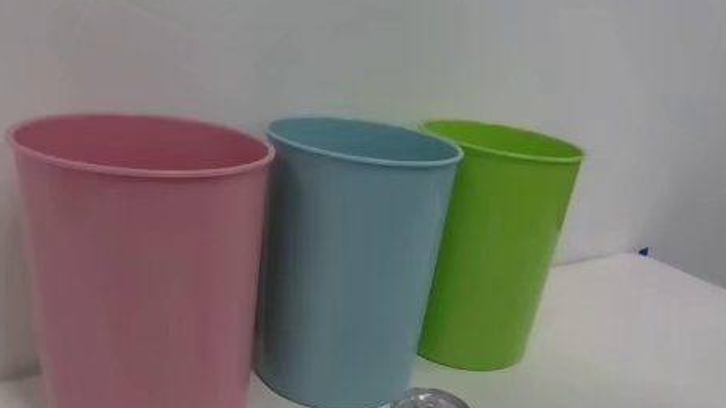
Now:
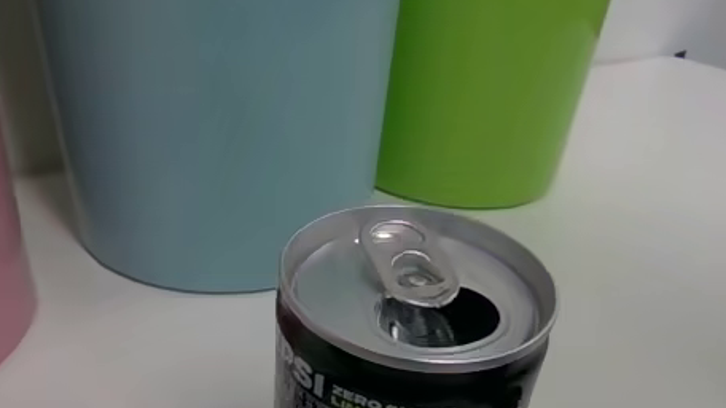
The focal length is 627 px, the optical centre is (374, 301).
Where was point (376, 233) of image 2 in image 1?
[419, 396]
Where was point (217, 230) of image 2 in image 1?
[339, 379]
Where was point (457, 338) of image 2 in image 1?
out of view
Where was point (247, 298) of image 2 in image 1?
out of view
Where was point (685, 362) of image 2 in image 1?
out of view
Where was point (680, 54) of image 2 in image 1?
[643, 251]
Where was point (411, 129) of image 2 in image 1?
[438, 324]
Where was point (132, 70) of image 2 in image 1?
[313, 308]
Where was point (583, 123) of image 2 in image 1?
[554, 311]
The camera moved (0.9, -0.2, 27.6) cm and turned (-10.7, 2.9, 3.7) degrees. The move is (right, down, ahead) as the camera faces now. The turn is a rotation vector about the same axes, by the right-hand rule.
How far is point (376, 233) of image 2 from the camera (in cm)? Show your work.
In image 1: (419, 396)
Lens distortion: small
With the camera's turn undone = (419, 396) rotated by (10.7, -2.9, -3.7) degrees = (389, 276)
Shift in y = 276 - 233 = 43 px
Pixels from centre = 276 - 301 = -25 px
Depth = (focal length * move down - pixels from centre * move ahead) / shift = (627 * (-0.2) - (-25) * 27.6) / 43 = (-125.4 - (-690)) / 43 = 564.6 / 43 = 13.1 cm
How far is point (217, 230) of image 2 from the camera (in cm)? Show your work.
In image 1: (339, 379)
Lens distortion: small
With the camera's turn undone = (339, 379) rotated by (10.7, -2.9, -3.7) degrees = (309, 265)
Shift in x = 309 - 217 = 92 px
Pixels from centre = 309 - 374 = -65 px
Depth = (focal length * move right - pixels from centre * move ahead) / shift = (627 * 0.9 - (-65) * 27.6) / 92 = (564.3 - (-1794)) / 92 = 2358.3 / 92 = 25.6 cm
